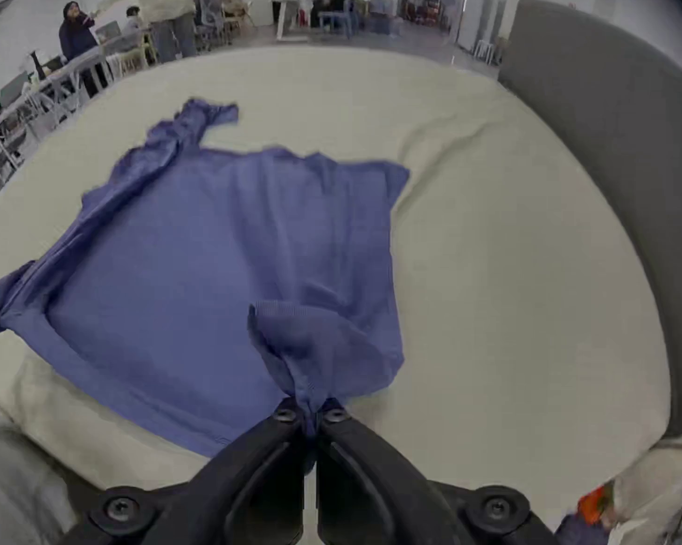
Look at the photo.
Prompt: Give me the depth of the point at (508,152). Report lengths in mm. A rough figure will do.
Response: The camera is 477 mm from the point at (508,152).

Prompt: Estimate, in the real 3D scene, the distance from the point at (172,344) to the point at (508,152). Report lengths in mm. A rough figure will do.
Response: Close to 673 mm.

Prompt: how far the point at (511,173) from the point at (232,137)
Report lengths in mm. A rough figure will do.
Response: Around 525 mm.

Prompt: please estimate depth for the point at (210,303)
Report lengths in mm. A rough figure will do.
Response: It's 203 mm away.

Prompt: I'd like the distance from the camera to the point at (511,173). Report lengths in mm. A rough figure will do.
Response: Around 429 mm.

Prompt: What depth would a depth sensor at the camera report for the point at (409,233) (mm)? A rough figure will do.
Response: Around 317 mm.

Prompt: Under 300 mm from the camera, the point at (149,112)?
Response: No.

